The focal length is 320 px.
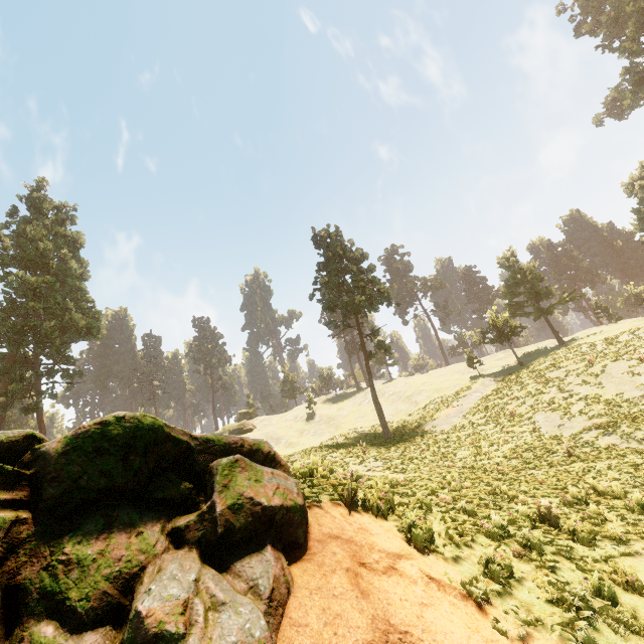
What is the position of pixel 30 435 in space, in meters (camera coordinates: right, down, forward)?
(-4.63, 1.80, 5.12)

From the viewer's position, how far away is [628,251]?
212ft

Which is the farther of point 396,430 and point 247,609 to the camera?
point 396,430

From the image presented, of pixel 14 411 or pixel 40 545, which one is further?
pixel 14 411

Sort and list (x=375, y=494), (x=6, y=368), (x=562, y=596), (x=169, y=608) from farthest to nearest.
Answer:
(x=6, y=368), (x=375, y=494), (x=562, y=596), (x=169, y=608)

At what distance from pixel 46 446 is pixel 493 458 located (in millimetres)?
20193

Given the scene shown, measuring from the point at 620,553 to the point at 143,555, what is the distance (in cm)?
957

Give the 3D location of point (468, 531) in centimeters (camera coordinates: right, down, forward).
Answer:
(320, 459, 704)

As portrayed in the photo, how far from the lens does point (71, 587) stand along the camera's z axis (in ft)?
12.5

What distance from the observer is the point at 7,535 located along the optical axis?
4.00m

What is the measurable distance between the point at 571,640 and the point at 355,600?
3215 mm

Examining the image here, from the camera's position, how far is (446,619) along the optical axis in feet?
15.0

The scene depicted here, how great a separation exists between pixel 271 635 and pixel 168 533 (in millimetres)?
2050

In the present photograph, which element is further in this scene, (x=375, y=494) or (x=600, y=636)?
(x=375, y=494)

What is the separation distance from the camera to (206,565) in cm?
448

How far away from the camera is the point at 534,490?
11781mm

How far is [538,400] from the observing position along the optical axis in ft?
76.7

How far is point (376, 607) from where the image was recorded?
177 inches

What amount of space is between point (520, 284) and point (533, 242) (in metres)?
47.9

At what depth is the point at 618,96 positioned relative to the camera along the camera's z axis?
53281mm

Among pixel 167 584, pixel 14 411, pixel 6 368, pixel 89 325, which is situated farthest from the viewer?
pixel 14 411

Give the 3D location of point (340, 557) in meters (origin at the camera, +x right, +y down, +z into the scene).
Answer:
(0.30, 3.82, 5.21)

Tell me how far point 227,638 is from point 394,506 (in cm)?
493
